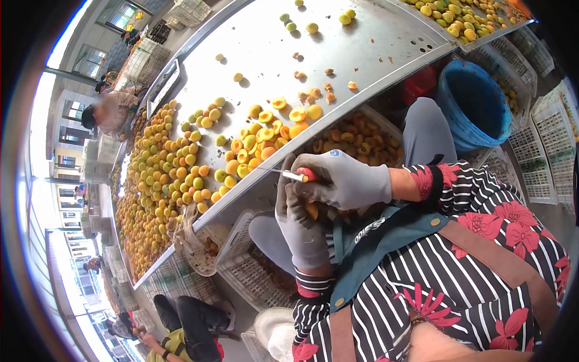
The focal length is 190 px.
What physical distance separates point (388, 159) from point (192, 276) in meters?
1.325

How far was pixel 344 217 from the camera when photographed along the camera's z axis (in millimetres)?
565

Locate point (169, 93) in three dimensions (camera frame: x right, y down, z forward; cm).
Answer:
(-75.9, -50.7, 73.0)

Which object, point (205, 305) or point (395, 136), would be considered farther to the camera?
point (205, 305)

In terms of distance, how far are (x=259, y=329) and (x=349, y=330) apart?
2.298 feet

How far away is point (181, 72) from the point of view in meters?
0.725

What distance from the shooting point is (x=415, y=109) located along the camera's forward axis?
0.336 metres

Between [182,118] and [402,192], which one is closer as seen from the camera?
[402,192]

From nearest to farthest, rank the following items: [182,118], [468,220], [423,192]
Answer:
[468,220] → [423,192] → [182,118]

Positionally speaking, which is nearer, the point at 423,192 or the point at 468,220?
the point at 468,220

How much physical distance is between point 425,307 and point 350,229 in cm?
36.9

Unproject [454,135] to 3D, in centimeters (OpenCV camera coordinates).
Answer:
(55.3, -18.6, 51.1)

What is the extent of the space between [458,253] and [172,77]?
1.409 meters

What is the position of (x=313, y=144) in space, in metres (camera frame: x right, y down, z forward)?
(0.026, -0.137, 0.626)

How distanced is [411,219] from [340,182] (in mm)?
142

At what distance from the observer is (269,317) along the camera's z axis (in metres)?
0.601

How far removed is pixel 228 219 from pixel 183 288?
561 millimetres

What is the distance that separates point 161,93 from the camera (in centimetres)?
81.0

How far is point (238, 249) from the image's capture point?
0.827 meters

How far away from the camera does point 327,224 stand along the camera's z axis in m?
0.522

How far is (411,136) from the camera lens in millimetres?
362

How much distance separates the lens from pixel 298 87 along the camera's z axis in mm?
498

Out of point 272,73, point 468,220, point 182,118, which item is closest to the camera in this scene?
point 468,220
